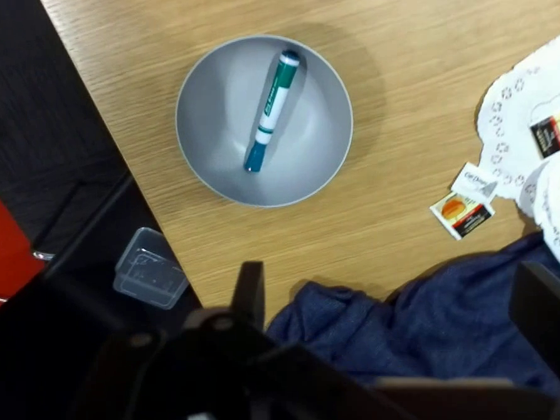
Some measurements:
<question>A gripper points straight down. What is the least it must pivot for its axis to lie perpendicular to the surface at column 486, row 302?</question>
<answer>24 degrees</answer>
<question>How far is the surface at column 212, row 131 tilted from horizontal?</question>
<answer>54 degrees</answer>
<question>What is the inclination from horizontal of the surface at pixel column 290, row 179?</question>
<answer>67 degrees</answer>
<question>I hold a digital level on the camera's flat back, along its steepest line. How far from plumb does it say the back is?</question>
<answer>63 degrees</answer>
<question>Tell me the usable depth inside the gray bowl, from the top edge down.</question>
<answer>6.0 centimetres</answer>
